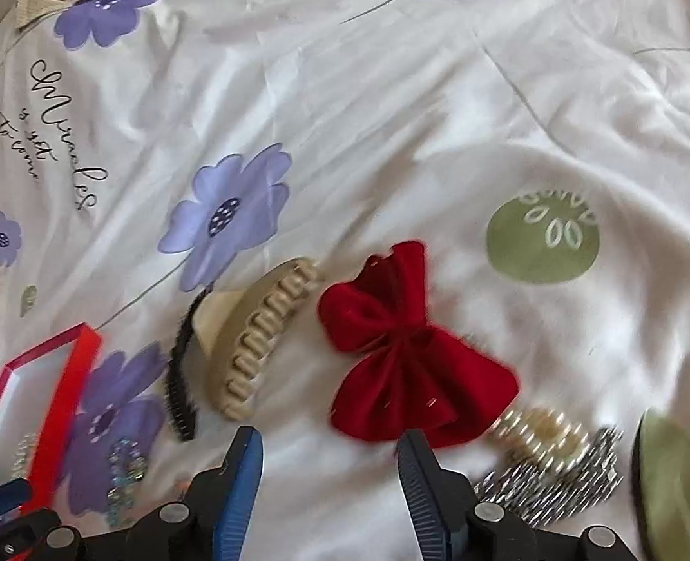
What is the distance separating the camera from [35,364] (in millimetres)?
378

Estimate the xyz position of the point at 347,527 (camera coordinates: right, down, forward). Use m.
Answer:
(0.002, 0.107, 0.150)

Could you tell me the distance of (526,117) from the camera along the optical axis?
0.29 metres

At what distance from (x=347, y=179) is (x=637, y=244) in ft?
0.73

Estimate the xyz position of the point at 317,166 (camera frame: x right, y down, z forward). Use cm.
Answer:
(-2.4, -10.3, 34.7)

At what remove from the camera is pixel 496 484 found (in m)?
0.14

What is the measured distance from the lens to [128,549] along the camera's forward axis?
0.187 feet

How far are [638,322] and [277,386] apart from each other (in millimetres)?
204

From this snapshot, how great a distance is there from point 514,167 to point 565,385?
150 millimetres

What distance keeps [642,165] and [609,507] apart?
229mm

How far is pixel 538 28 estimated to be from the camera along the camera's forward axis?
0.34 meters

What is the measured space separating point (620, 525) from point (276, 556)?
152mm

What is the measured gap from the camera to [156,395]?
269 mm

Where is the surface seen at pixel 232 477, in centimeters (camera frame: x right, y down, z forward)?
(-2.8, 4.9, 8.8)

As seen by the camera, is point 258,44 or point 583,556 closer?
point 583,556

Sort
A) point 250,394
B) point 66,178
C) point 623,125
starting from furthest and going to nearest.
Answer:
point 66,178
point 623,125
point 250,394

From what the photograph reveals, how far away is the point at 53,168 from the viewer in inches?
18.29

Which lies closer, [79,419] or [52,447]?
[52,447]

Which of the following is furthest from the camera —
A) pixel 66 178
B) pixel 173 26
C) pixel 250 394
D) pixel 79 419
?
pixel 66 178

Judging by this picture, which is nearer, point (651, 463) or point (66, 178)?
point (651, 463)

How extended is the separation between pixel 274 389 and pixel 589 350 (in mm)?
175

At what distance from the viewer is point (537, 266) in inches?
7.80

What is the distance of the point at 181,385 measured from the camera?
0.25 metres
